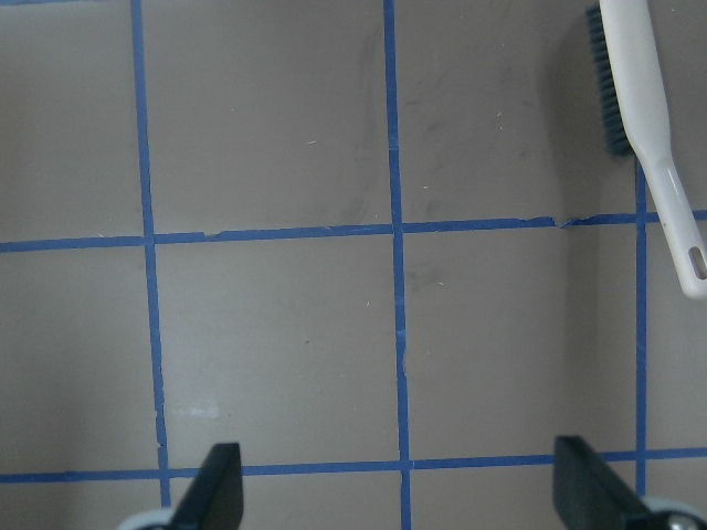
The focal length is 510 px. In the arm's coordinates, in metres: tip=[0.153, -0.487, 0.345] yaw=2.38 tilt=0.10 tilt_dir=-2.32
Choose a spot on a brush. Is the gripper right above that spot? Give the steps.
Brush: pixel (647, 120)
Where the gripper would land: (372, 324)
Gap right in the image ≈ 0.239 m
Gap up in the image ≈ 0.177 m
Image right, in the arm's axes = (cos(yaw), sin(yaw)) = (cos(2.38), sin(2.38)) = (-0.724, 0.690)
Image up, in the arm's axes = (-sin(yaw), cos(yaw)) = (-0.690, -0.724)
Move = gap right × image right + gap up × image up = 0.239 × (-0.724, 0.690) + 0.177 × (-0.690, -0.724) = (-0.295, 0.037) m
Target = tip + move = (0.153, -0.487) + (-0.295, 0.037) = (-0.142, -0.450) m
Distance to move = √((-0.295)² + 0.037²) = 0.297 m
Lined up (within 0.02 m)? 0.297 ≥ 0.02, so no
